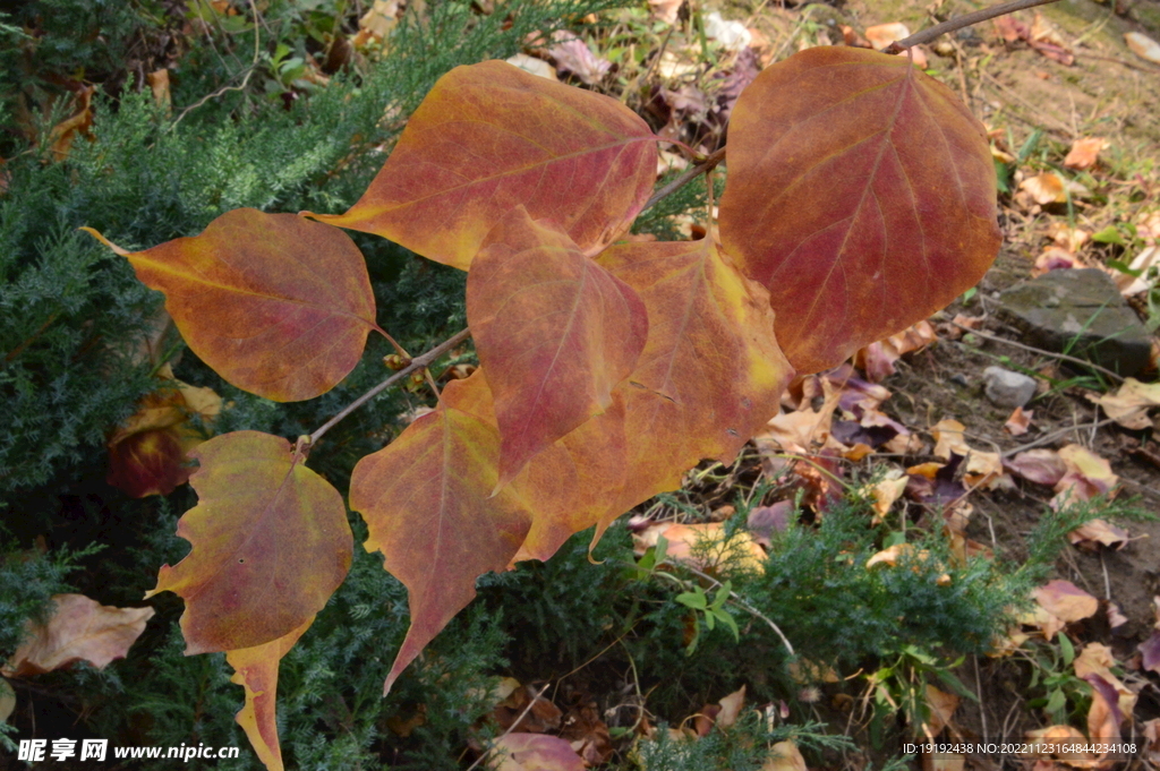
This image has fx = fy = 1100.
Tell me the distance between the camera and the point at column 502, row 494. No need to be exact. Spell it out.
twelve inches

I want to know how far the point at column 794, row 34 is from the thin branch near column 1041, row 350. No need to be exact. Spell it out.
fourteen inches

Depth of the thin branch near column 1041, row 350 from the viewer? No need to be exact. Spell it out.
thirty-five inches

